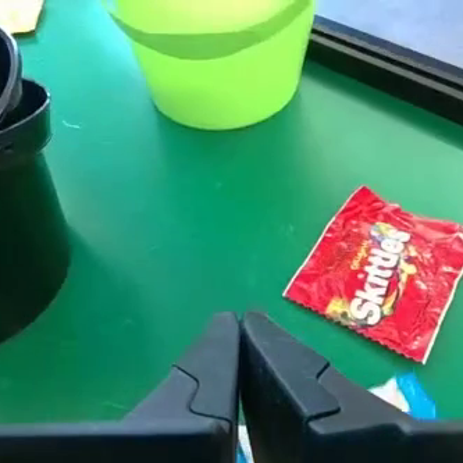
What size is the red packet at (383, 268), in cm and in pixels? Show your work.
True span ≈ 7.1 cm
Edge pixels: (318, 239), (450, 298)
Span in the image = √((450 - 318)² + (298 - 239)²) = 145 px
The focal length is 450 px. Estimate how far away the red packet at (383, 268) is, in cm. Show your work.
Depth = focal length × true span / span in the image = 450 × 7.1 / 145 = 22.0 cm
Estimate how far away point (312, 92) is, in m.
0.32
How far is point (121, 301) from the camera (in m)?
0.24
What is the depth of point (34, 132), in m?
0.18
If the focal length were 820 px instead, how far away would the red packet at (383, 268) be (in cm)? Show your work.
Depth = focal length × true span / span in the image = 820 × 7.1 / 145 = 40.2 cm
